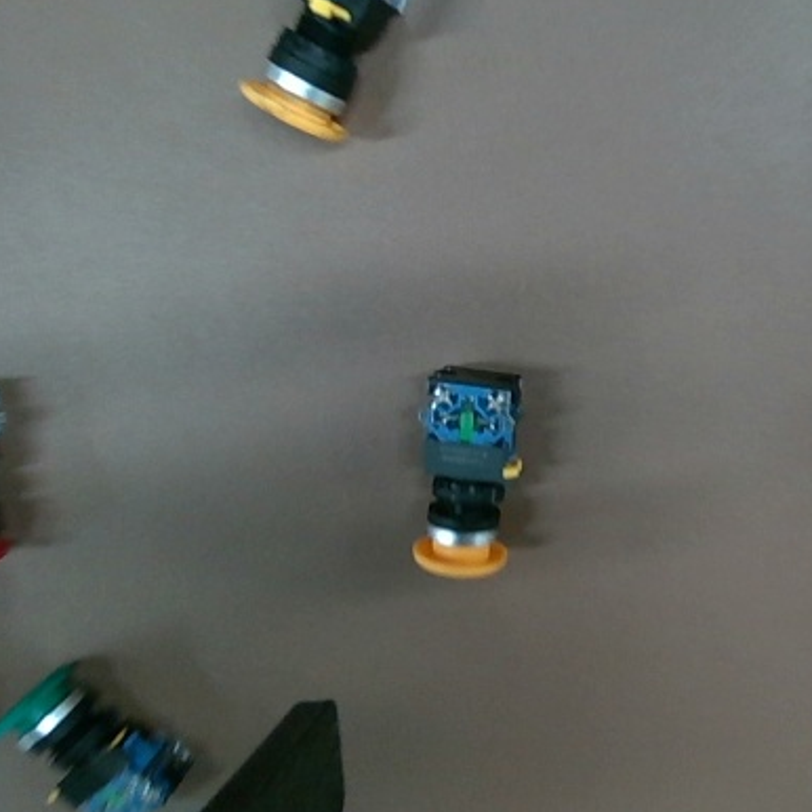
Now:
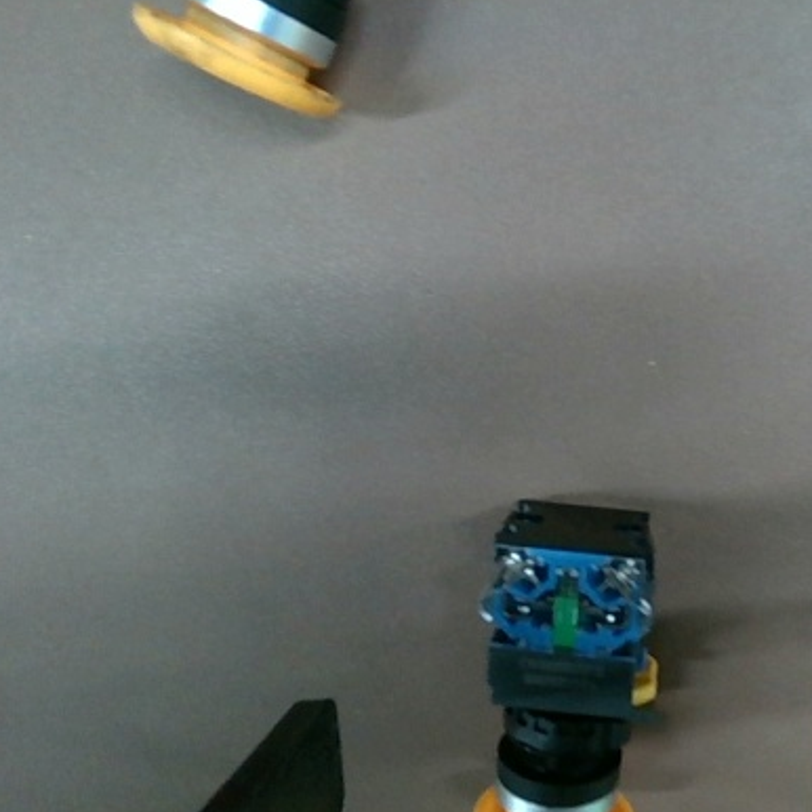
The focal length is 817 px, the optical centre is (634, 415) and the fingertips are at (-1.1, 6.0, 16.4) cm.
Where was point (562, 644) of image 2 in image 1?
[464, 439]
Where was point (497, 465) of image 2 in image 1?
[432, 344]
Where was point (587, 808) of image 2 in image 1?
[478, 535]
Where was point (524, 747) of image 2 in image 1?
[443, 500]
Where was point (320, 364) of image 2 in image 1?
[328, 283]
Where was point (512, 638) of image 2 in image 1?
[436, 436]
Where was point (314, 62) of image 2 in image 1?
[334, 112]
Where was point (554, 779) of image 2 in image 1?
[459, 519]
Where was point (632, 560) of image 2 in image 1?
[504, 392]
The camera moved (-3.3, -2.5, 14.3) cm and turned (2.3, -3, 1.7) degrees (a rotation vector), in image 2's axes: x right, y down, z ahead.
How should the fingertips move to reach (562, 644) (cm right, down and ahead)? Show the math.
Same point in image 1: (464, 439)
Lens distortion: small
Corrected for the turn = (464, 439) rotated by (-2.3, 3, -1.7) degrees = (509, 476)
Parallax in y = 476 − 644 = -168 px
Pixels from centre = 476 − 415 = 61 px
Depth = (focal length × move down − pixels from centre × move ahead) ÷ parallax = (817 × (-2.5) − 61 × 14.3) ÷ (-168) = (-2042.5 − 872.3) ÷ (-168) = -2914.8 ÷ (-168) = 17.4 cm
Right of the camera = (x − centre x) × depth ÷ focal length = (562 − 634) × 17.4 ÷ 817 = -1.5 cm
Down from the camera = (y − centre y) × depth ÷ focal length = (644 − 415) × 17.4 ÷ 817 = 4.9 cm
From the fingertips = (right, down, depth) − fingertips = (-1.5, 4.9, 17.4) − (-1.1, 6.0, 16.4) = (-0.4, -1.1, 1.0) cm
If I closed now, would that point be between the fingertips? maybe
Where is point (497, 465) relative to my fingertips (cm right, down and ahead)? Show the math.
Same point in image 1: (432, 344)
Lens distortion: small
Corrected for the turn = (432, 344) rotated by (-2.3, 3, -1.7) degrees = (476, 383)
Parallax in y = 383 − 465 = -82 px
Pixels from centre = 383 − 415 = -32 px
Depth = (focal length × move down − pixels from centre × move ahead) ÷ parallax = (817 × (-2.5) − (-32) × 14.3) ÷ (-82) = (-2042.5 − (-457.6)) ÷ (-82) = -1584.9 ÷ (-82) = 19.3 cm
Right of the camera = (x − centre x) × depth ÷ focal length = (497 − 634) × 19.3 ÷ 817 = -3.2 cm
Down from the camera = (y − centre y) × depth ÷ focal length = (465 − 415) × 19.3 ÷ 817 = 1.2 cm
From the fingertips = (right, down, depth) − fingertips = (-3.2, 1.2, 19.3) − (-1.1, 6.0, 16.4) = (-2.1, -4.8, 2.9) cm
If I closed now, would that point be between the fingertips? no
